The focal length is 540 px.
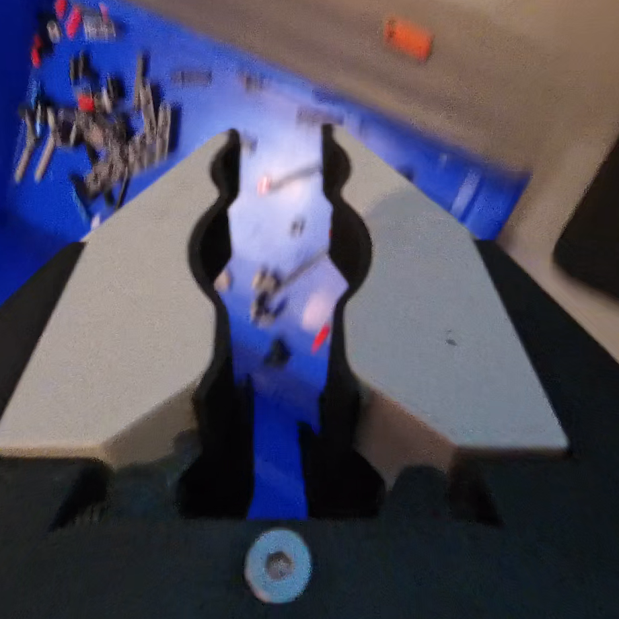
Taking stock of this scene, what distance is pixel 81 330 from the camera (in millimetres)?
78

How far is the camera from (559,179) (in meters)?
0.25

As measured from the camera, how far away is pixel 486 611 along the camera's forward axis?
0.177 ft

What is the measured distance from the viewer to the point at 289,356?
0.33 meters

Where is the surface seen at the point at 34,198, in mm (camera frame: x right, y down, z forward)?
(-184, -76, 347)

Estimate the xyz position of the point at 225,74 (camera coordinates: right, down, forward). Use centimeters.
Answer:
(-4.6, -12.9, 27.1)

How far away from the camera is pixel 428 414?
7.1 centimetres

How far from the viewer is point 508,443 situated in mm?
69

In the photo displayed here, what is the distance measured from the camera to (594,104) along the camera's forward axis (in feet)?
0.76

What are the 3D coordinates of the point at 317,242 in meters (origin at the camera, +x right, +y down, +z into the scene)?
(0.004, -0.040, 0.298)

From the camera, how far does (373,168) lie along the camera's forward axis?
0.361ft

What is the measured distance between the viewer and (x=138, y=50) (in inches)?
11.06
